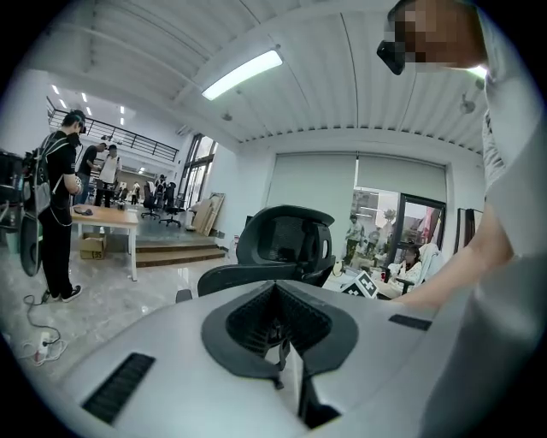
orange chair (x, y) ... no orange chair in view
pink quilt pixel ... no pink quilt in view
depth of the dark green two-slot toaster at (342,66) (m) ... not in view
